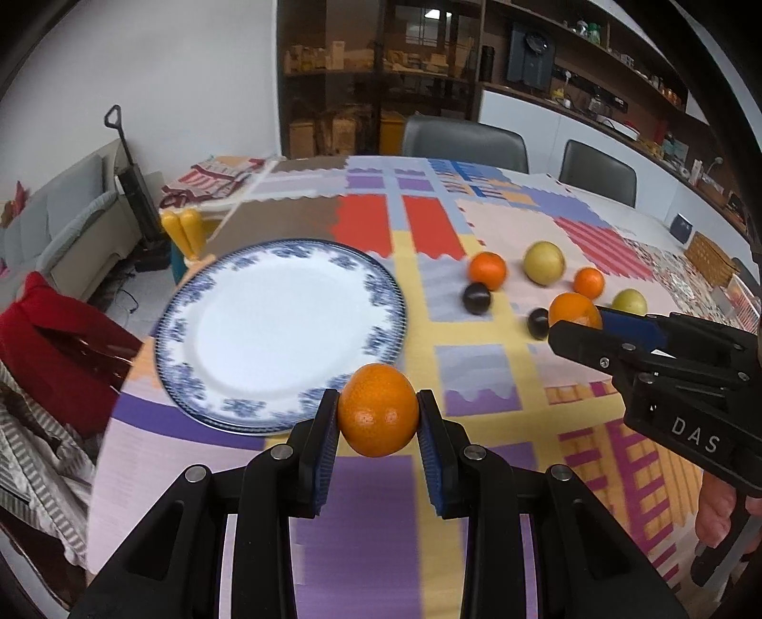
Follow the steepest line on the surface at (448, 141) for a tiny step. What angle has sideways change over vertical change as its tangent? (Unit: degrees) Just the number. 27
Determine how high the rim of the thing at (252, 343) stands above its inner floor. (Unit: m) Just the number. 0.013
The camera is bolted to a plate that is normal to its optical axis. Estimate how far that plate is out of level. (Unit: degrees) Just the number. 46
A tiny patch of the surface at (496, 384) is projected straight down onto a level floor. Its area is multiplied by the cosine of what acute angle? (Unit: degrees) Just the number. 0
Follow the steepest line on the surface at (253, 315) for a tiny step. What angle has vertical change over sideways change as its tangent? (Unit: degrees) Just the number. 2
